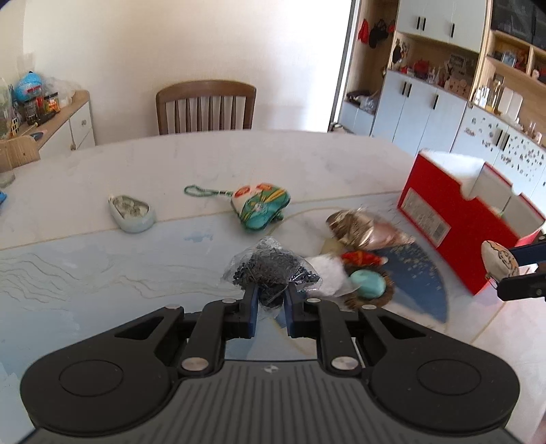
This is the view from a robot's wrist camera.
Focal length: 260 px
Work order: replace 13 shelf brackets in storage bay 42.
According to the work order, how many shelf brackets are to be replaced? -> 13 shelf brackets
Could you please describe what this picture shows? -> A black gripper extends over a pale table scattered with crumpled and colourful items, with a red box at the right, a wooden chair behind the table and shelving in the background.
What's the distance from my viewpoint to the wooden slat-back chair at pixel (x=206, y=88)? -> ~98.7 centimetres
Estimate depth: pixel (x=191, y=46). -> ~89.4 centimetres
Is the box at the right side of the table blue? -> No, it is red.
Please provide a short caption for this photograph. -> Crumpled items scattered across a table
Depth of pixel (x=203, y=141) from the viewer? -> ~51.3 centimetres
